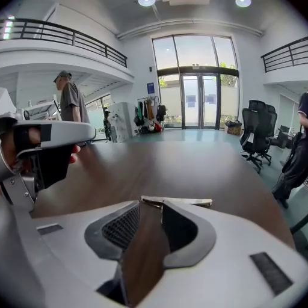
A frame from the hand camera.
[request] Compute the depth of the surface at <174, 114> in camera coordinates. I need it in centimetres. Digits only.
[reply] 390.8
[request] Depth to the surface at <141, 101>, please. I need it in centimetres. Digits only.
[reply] 352.2
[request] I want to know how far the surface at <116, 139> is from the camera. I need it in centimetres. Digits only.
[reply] 402.1
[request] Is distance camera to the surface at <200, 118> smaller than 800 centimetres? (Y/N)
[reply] Y
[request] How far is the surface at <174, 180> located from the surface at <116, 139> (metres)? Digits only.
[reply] 4.235
